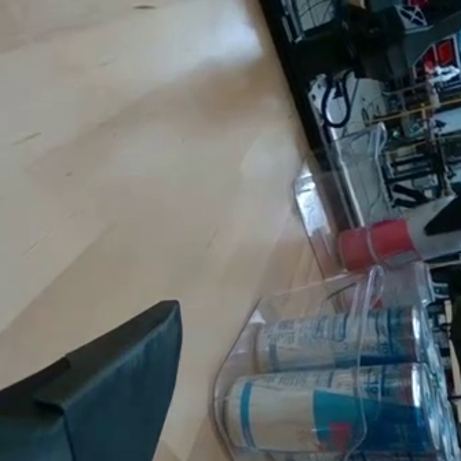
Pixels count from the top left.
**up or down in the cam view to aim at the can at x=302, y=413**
Down

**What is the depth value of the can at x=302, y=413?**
Approx. 28 cm

